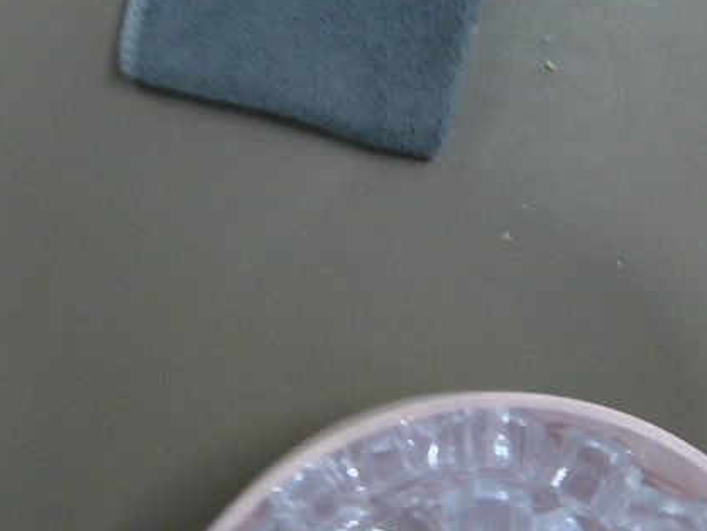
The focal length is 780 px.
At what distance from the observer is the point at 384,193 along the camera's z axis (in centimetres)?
30.0

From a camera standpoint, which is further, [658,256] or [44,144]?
[658,256]

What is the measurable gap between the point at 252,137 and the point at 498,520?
0.159m

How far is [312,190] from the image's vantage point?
29.7 centimetres

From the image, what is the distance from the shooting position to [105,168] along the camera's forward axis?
288 mm

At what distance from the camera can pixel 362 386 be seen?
0.993 feet

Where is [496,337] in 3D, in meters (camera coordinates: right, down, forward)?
(0.056, 0.028, 0.307)

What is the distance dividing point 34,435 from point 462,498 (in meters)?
0.157

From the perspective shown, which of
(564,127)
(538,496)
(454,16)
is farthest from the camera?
(564,127)

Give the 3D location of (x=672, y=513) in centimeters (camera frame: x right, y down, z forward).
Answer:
(9.6, 7.5, 24.2)

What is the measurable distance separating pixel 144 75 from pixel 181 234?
6.0 centimetres

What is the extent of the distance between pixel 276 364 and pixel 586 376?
0.399 feet

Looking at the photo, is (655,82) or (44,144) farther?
(655,82)

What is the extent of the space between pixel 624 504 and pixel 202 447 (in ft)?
0.491

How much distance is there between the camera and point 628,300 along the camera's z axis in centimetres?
31.2

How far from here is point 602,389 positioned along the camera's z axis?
0.313 metres

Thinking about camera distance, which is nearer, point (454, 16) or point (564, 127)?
point (454, 16)

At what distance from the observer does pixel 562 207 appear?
30.7 cm

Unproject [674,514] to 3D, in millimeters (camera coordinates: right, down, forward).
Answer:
(97, 75, 242)

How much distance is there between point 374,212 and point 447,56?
0.064 meters

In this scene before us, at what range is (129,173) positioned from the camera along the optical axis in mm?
289

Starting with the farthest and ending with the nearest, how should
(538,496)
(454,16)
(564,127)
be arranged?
1. (564,127)
2. (454,16)
3. (538,496)

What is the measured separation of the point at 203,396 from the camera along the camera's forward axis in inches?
11.68
